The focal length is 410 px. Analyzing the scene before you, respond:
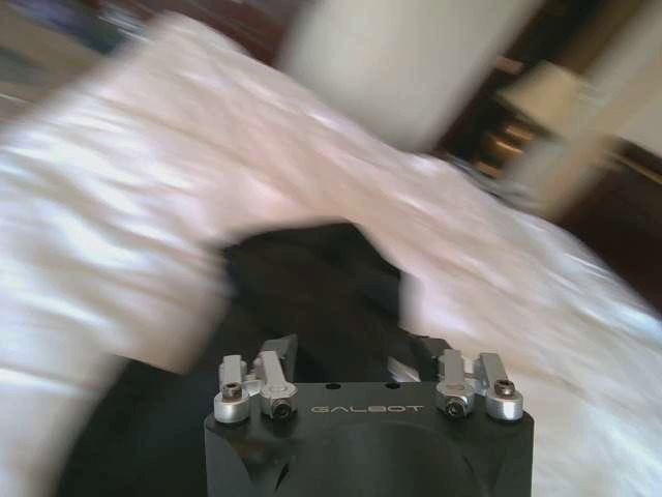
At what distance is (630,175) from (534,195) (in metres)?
0.577

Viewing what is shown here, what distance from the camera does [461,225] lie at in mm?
1347

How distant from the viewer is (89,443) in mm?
254

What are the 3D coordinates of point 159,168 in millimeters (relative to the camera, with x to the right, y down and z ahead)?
(-248, -122, 580)

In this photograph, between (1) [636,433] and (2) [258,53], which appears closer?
(1) [636,433]

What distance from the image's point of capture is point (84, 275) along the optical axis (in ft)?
1.253

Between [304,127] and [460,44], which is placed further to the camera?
[460,44]

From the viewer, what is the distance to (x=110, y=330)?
1.167 feet

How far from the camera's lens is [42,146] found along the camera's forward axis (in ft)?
1.634

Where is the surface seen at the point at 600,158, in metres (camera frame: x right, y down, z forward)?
(1.425, -0.506, 2.159)

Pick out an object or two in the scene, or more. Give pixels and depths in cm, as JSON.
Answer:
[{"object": "dark coat", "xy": [309, 279], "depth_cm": 50.8}]

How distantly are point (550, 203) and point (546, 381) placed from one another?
75.34 inches

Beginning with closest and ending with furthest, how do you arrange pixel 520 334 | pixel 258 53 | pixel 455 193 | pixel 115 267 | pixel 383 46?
1. pixel 115 267
2. pixel 520 334
3. pixel 455 193
4. pixel 258 53
5. pixel 383 46

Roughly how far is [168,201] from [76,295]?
0.683 ft

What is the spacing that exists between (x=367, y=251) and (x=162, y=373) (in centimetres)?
35.9

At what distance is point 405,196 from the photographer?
49.07 inches

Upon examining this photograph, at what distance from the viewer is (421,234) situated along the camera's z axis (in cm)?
103.7

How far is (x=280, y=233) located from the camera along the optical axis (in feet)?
1.838
